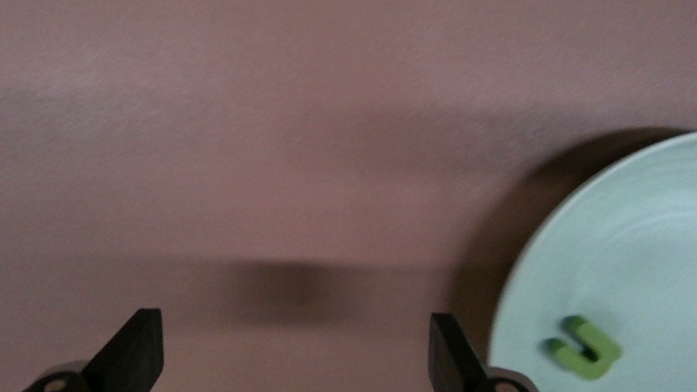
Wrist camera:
Between the green plate seen at [637, 251] and the green letter seen at [584, 347], my fingertips are closest to the green letter.
